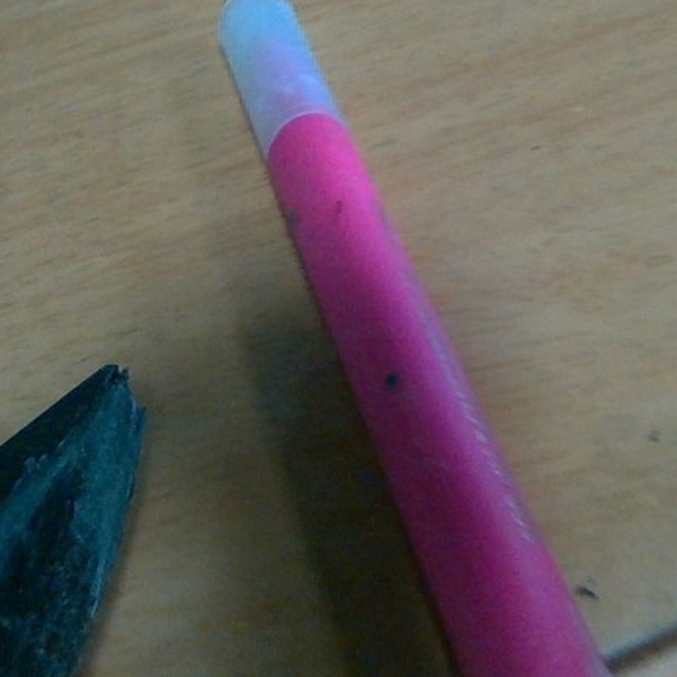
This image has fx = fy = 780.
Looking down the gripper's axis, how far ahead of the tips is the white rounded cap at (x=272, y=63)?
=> It's 53 millimetres.
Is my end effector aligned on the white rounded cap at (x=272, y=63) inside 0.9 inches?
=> no
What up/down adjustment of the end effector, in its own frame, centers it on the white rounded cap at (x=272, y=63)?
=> It's 27 millimetres up in the gripper's frame.
